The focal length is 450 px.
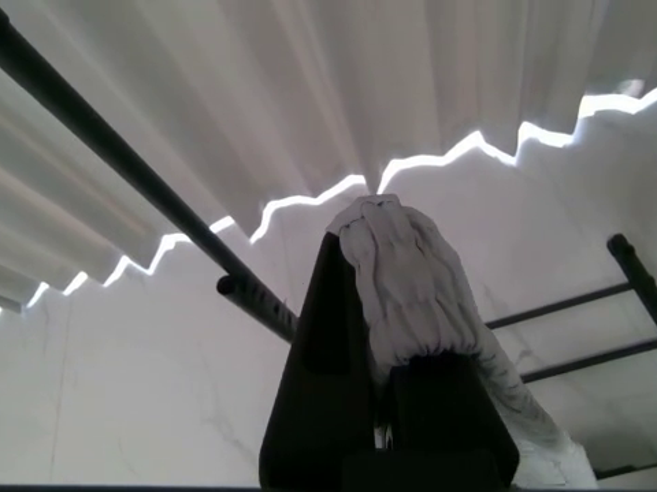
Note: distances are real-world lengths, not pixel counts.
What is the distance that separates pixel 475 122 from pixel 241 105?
676mm

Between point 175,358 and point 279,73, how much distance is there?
0.870 metres

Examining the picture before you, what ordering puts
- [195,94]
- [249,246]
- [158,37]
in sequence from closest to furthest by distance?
[158,37], [195,94], [249,246]

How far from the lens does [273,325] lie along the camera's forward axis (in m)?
0.609

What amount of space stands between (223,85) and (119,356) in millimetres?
900

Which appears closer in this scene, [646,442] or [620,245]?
[646,442]

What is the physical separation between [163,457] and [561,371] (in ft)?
3.448

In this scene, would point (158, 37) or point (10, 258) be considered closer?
point (158, 37)

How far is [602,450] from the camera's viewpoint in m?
0.949

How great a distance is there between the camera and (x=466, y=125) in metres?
1.305

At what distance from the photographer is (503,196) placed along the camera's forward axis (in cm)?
128.2

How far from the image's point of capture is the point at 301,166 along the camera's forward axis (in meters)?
1.303

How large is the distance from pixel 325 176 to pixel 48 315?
3.536 ft

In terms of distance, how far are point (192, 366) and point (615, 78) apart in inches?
57.32

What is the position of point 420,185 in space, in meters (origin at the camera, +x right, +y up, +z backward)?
(0.284, 0.186, -1.367)

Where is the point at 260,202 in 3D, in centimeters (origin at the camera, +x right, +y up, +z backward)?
(-21.5, 13.7, -141.5)

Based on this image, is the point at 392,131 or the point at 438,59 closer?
the point at 438,59

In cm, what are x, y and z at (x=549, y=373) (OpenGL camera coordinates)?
(51.9, -30.1, -104.0)

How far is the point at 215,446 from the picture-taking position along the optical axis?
1175 millimetres

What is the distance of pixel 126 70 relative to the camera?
905 mm

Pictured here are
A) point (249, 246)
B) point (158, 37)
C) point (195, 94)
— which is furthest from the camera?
point (249, 246)

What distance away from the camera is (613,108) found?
4.282ft

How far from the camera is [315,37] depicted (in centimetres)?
93.0
